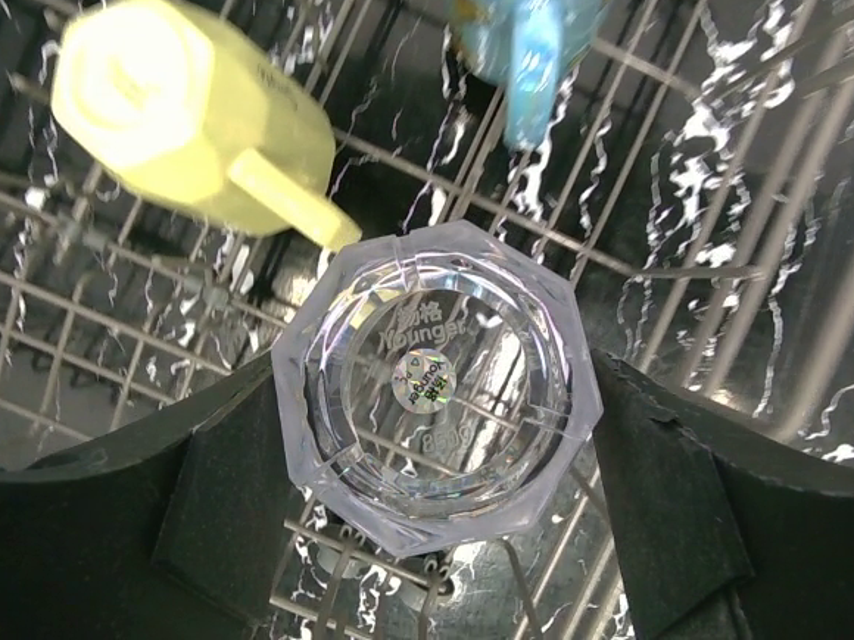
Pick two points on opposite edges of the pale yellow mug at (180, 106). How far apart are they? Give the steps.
Actual span ≈ 12.1 cm
Endpoints: (56, 62), (334, 161)
Span in pixels = √((334 − 56)² + (161 − 62)²) = 295 px
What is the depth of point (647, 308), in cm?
36.1
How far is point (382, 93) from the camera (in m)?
0.35
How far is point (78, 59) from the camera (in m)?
0.20
